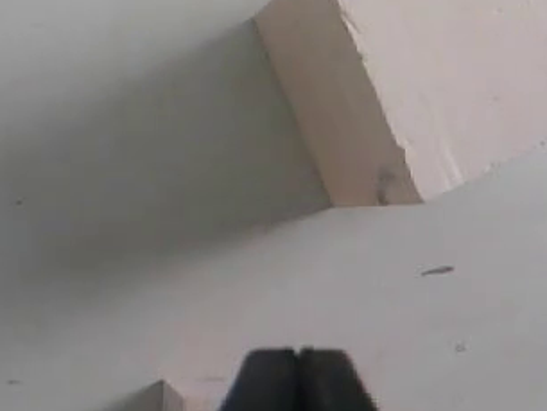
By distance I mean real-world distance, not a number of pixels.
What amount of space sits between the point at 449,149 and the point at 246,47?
0.330 ft

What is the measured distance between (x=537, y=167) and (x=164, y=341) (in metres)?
0.168

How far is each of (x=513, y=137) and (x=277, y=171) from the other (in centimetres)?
9.6

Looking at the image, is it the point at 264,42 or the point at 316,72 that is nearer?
the point at 316,72

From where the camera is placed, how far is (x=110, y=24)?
12.51 inches

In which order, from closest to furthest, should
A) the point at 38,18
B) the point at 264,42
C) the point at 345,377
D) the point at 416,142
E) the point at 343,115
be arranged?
the point at 345,377 → the point at 416,142 → the point at 343,115 → the point at 38,18 → the point at 264,42

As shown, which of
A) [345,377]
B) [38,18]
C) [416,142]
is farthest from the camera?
[38,18]

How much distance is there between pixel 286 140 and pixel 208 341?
0.080 metres

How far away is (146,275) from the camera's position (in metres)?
0.319

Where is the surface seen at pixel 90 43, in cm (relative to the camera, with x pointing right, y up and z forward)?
(-6.5, 5.8, 31.6)

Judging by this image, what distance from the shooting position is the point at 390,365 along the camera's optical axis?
1.128ft

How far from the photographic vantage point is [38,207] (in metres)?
0.310

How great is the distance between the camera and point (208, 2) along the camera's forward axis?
328 mm

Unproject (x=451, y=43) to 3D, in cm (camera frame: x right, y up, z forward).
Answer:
(5.4, 4.9, 26.7)

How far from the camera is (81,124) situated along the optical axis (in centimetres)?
31.4

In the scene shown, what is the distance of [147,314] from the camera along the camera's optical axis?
0.319m

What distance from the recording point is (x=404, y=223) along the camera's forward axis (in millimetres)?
347

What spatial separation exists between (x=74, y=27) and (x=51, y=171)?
0.170ft

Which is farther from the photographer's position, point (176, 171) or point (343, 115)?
point (176, 171)

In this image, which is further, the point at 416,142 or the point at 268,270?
the point at 268,270

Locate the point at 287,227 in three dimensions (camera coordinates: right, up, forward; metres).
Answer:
(0.005, -0.008, 0.334)

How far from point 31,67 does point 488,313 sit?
20.0 cm

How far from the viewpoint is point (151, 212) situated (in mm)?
320
